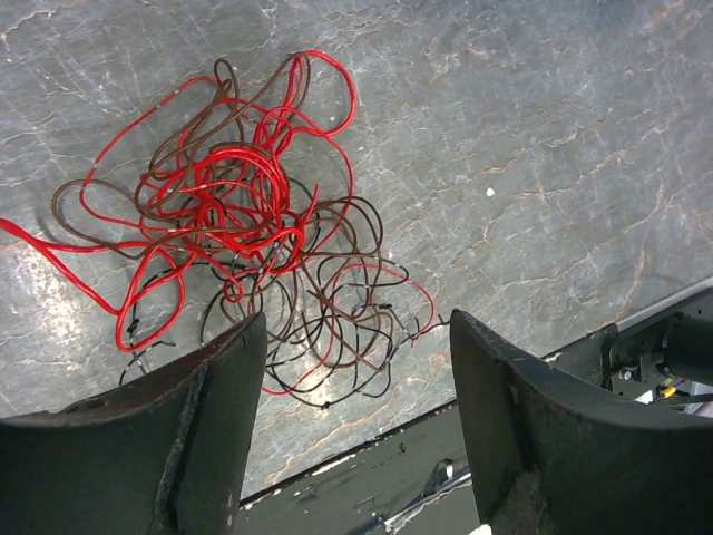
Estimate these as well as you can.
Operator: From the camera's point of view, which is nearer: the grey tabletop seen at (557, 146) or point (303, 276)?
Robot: point (303, 276)
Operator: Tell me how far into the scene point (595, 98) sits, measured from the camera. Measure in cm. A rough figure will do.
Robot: 37 cm
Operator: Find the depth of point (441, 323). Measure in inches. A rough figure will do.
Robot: 13 in
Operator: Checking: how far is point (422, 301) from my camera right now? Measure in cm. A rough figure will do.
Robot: 32 cm
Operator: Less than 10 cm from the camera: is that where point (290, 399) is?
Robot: no
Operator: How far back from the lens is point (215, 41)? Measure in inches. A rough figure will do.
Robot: 9 in
